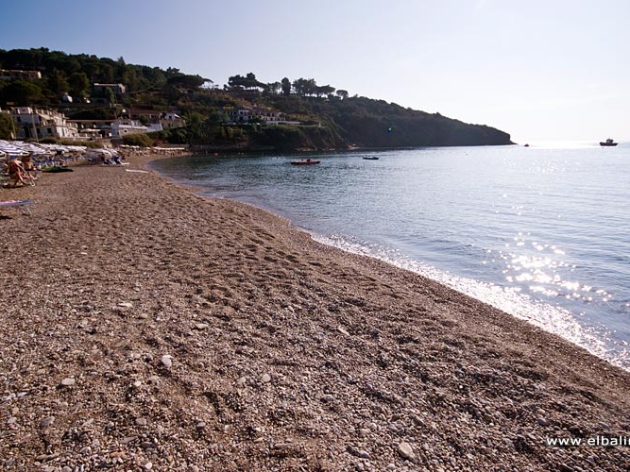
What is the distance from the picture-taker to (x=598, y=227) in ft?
56.4

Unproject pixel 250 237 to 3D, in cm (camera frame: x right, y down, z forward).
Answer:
(-222, 5, 1213)

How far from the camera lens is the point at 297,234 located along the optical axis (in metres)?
14.4

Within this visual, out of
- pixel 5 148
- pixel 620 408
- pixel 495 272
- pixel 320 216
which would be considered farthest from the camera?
pixel 5 148

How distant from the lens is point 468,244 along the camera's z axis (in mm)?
14169

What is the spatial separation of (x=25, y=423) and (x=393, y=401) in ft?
13.2

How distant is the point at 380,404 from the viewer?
4.33 m

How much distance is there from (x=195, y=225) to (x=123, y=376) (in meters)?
9.28

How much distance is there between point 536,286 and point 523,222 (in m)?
9.97

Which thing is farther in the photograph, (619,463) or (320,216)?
(320,216)

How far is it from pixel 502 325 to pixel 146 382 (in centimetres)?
671

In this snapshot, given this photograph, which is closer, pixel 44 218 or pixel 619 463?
pixel 619 463

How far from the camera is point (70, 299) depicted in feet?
21.1

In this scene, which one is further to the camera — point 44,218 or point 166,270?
point 44,218

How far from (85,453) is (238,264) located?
594 cm

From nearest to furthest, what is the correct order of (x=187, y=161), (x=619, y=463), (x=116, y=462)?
(x=116, y=462) < (x=619, y=463) < (x=187, y=161)

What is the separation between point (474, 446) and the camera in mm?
3837

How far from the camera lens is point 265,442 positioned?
12.0 feet

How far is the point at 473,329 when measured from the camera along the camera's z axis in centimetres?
671

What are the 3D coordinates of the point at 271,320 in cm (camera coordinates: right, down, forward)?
(-78, 153, 629)

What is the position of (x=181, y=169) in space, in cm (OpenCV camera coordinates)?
(-1821, -911, 4801)

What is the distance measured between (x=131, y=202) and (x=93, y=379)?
14397 mm

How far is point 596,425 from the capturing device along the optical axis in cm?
439
